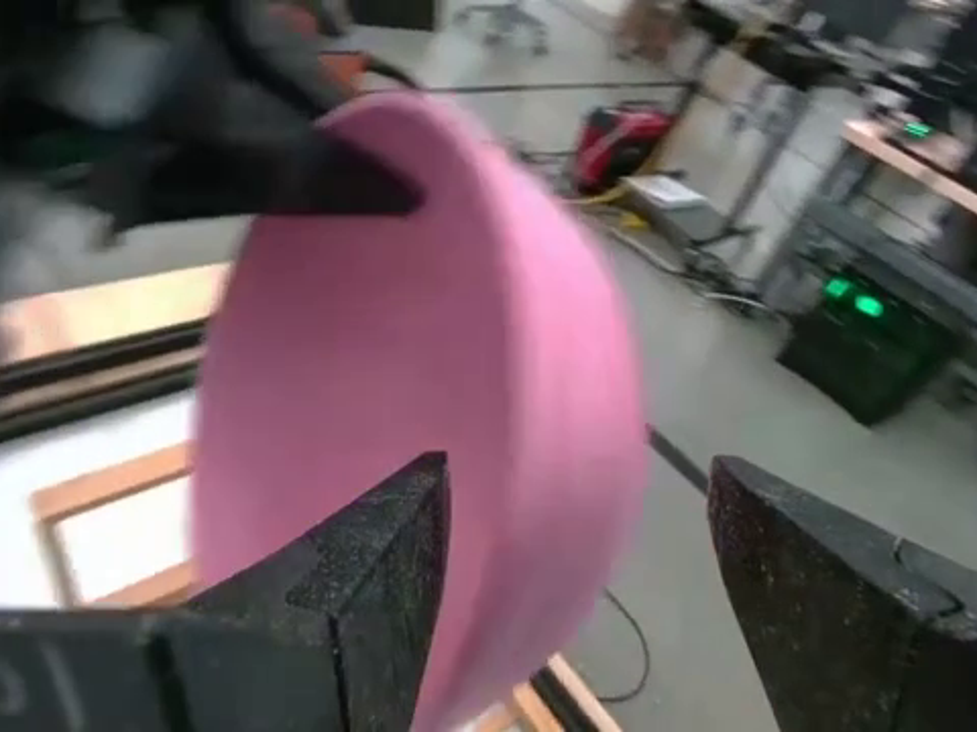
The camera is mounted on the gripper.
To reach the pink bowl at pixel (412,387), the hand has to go left.
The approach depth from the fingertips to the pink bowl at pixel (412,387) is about 103 mm.
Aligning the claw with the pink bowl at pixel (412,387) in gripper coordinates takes 47 mm left and 25 mm down.
